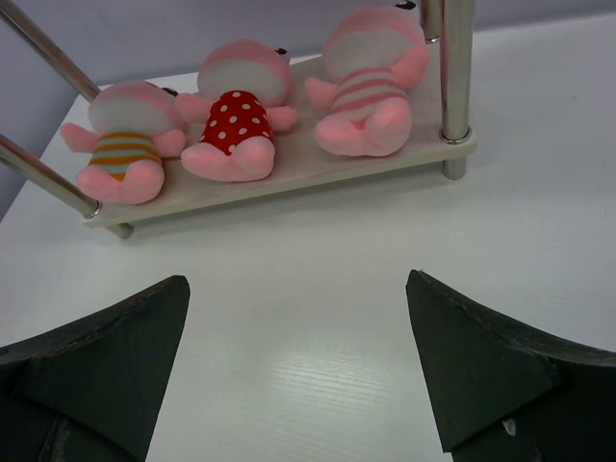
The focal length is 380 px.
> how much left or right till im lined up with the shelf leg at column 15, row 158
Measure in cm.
left: 31.0 cm
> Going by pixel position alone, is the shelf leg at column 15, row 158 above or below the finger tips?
above
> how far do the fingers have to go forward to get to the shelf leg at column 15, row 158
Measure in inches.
9.5 in
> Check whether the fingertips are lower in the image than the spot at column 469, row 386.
no
